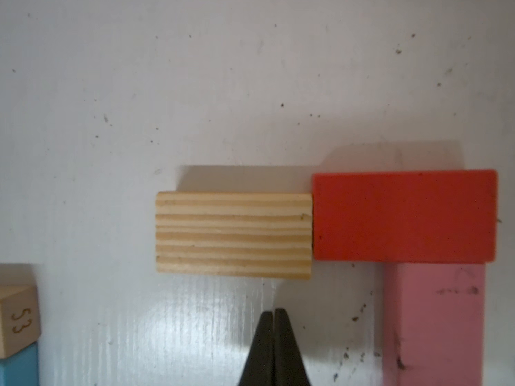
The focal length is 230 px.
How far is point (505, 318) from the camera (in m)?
0.101
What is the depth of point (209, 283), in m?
0.109
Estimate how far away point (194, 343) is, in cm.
11.1
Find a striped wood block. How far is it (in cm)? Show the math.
Position in the image: (234, 235)
Opposite edges: (155, 233), (312, 236)
Span in pixels = √((312 − 155)² + (236 − 233)²) = 157 px
True span ≈ 6.2 cm
Depth = focal length × true span ÷ span in pixels = 230 × 6.2 ÷ 157 = 9.1 cm
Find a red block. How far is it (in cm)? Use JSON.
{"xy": [403, 215], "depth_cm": 8.6}
